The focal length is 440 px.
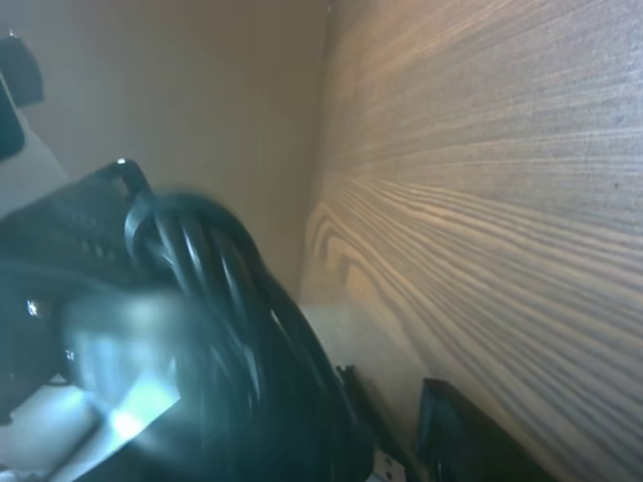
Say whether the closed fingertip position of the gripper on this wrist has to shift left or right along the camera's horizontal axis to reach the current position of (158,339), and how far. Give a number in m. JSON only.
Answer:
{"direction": "left", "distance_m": 0.046}

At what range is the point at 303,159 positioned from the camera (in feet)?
2.854

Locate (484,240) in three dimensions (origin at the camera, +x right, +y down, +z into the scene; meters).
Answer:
(0.109, 0.000, 0.290)

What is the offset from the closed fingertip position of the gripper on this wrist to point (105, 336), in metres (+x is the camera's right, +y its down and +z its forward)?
(-0.068, -0.005, 0.040)

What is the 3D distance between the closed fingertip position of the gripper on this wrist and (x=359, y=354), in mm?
436

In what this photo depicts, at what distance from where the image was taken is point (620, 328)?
0.186 meters

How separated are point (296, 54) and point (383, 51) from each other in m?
0.366

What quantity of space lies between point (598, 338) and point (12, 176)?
0.249m

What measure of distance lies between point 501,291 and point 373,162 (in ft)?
0.942

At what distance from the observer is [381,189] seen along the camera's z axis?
0.490 metres

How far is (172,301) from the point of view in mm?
117

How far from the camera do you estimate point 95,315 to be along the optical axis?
134 millimetres

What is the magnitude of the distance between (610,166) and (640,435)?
116 mm

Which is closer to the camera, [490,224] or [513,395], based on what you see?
[513,395]

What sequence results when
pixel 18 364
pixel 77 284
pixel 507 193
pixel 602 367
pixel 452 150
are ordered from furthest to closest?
pixel 452 150 > pixel 507 193 > pixel 602 367 > pixel 18 364 > pixel 77 284

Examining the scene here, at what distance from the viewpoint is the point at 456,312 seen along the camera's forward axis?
0.317 metres

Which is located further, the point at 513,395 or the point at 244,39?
the point at 244,39

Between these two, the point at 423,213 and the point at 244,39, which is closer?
the point at 423,213

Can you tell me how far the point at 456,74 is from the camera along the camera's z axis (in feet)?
1.123

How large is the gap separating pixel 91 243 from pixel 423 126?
321 mm

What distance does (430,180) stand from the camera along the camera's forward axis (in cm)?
37.3

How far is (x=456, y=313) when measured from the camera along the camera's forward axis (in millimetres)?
317

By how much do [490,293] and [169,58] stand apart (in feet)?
2.458

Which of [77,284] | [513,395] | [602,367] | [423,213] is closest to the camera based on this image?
[77,284]

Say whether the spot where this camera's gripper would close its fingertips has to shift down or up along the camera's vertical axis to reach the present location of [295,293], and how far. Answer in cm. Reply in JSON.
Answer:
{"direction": "down", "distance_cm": 7.7}

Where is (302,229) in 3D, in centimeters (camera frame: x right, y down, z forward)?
(-3.9, -2.3, 89.7)

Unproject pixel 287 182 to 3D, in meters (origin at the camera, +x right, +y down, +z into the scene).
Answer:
(-0.068, -0.117, 0.872)
